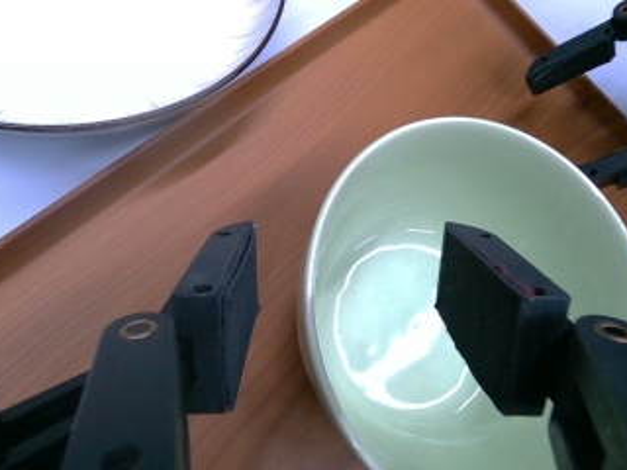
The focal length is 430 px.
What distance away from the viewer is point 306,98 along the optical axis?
24.0 centimetres

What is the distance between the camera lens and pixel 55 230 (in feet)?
0.56

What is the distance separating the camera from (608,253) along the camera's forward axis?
0.18 meters

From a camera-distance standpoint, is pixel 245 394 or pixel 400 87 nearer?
pixel 245 394

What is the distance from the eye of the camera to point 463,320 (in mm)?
94

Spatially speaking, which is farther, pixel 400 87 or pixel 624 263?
pixel 400 87

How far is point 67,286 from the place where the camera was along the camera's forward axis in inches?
6.74

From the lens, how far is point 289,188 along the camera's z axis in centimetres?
21.9

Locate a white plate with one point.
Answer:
(69, 59)

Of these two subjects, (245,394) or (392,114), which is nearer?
(245,394)

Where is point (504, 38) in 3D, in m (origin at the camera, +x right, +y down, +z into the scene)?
(0.138, -0.142, 0.307)

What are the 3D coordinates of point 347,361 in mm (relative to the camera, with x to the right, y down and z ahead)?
(16, 57, 193)

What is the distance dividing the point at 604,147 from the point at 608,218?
0.16 meters

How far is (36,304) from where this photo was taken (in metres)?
0.17

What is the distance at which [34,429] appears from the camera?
0.209 feet

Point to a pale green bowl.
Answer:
(400,292)

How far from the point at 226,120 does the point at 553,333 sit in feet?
0.60

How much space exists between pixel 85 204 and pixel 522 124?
0.27 m

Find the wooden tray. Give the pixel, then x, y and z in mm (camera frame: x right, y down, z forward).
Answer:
[216,167], at (-48, -33, 209)

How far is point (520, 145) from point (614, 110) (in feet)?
0.58
